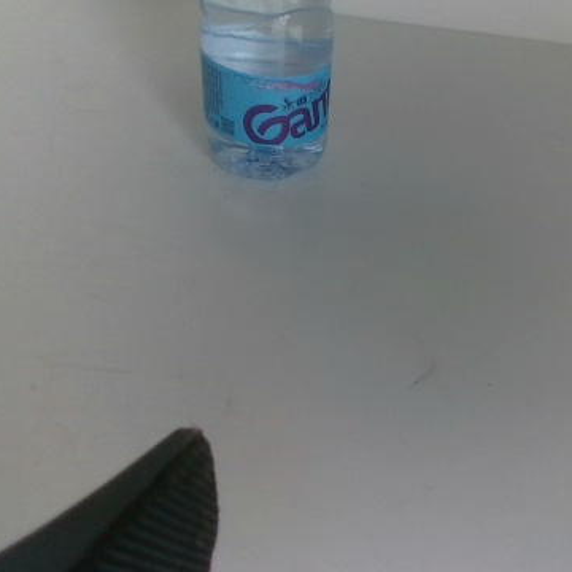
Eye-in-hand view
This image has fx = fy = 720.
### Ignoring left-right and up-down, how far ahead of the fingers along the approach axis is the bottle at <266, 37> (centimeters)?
Around 26 centimeters

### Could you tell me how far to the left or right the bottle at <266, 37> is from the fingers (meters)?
Left: 0.07 meters

